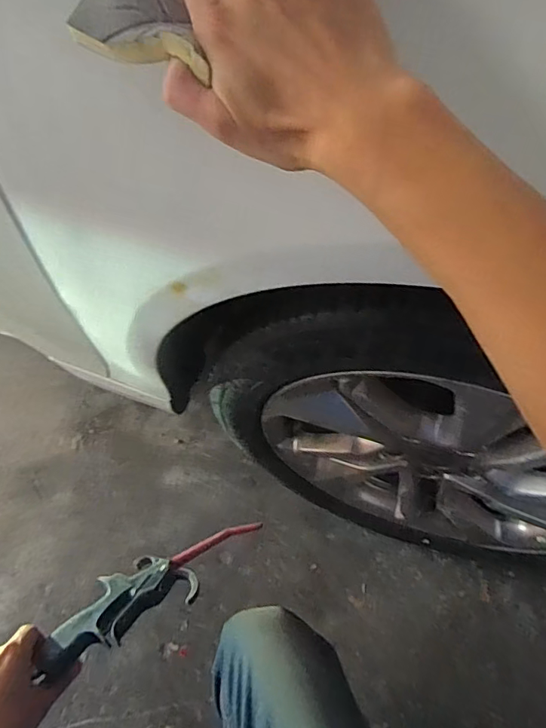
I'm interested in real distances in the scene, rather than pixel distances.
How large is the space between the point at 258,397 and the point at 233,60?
0.43 meters

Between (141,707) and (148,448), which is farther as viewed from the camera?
(148,448)

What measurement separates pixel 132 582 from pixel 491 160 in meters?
0.49

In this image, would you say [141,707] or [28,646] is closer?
[28,646]

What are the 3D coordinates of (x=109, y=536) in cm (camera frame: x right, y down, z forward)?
(-30.1, 31.9, 92.2)

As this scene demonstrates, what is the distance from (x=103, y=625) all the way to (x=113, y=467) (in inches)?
21.22

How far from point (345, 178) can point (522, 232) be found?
0.08 meters

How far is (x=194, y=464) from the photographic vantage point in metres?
0.99

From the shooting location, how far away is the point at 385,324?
17.33 inches

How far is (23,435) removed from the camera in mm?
1038

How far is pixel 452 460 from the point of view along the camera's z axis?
0.68 metres

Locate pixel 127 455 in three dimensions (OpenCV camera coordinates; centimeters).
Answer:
(-29.3, 18.5, 100.9)

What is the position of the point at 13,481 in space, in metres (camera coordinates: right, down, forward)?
(-0.512, 0.233, 0.985)

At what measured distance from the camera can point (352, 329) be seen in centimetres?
46.1

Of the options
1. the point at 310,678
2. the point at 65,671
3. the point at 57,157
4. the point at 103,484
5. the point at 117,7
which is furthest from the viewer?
the point at 103,484

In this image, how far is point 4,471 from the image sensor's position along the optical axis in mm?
1002

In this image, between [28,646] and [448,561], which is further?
[448,561]

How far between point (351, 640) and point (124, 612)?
49.8 centimetres

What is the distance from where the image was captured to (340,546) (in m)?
0.90

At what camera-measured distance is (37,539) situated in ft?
3.03

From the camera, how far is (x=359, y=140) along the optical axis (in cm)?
22.4

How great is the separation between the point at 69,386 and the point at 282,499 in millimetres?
527

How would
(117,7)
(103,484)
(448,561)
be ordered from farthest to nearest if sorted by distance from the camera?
(103,484), (448,561), (117,7)
